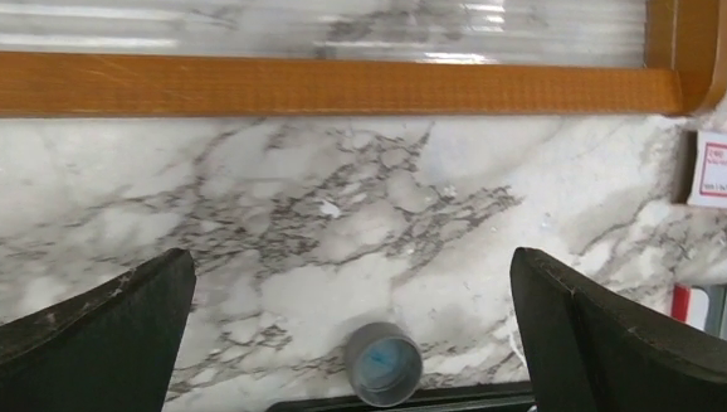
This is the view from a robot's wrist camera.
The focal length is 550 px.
Taking 14 centimeters as the threshold, is the rack at pixel x=258, y=85 beyond it from the camera? Yes or no?
yes

Which is closer to where the photo was taken from, pixel x=18, y=111 or pixel x=625, y=125?
pixel x=18, y=111

Would pixel x=561, y=18 be more than 30 centimeters from the camera in this shot? Yes or no?
no

